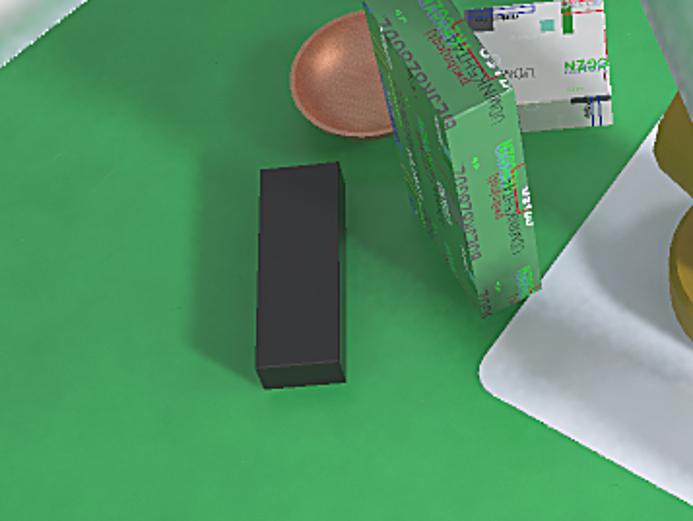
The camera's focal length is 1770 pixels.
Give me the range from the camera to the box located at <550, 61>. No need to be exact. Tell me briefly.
About 106 cm.
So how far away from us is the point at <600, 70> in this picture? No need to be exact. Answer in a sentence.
It's 105 cm away.
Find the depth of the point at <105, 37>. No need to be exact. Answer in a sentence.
The camera is 117 cm from the point at <105, 37>.
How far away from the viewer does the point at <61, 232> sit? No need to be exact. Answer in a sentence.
The point at <61, 232> sits about 109 cm away.
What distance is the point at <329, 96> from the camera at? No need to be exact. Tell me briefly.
111 cm or so.
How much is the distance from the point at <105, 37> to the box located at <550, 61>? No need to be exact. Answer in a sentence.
I'd say 30 cm.
